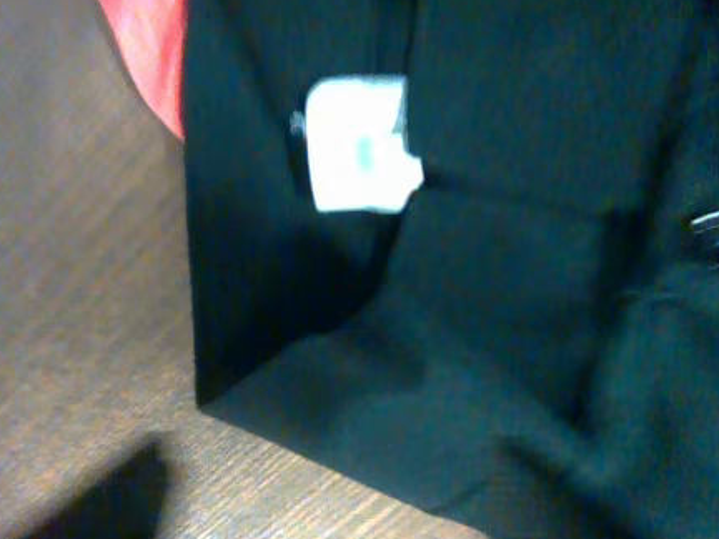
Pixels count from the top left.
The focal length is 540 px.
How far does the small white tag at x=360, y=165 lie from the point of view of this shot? about 5.3 inches
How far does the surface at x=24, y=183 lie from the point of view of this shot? about 6.4 inches
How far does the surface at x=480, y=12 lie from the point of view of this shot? about 4.9 inches
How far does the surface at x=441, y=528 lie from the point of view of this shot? about 6.4 inches
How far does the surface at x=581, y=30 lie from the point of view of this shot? about 4.9 inches
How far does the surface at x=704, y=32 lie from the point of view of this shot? about 4.9 inches
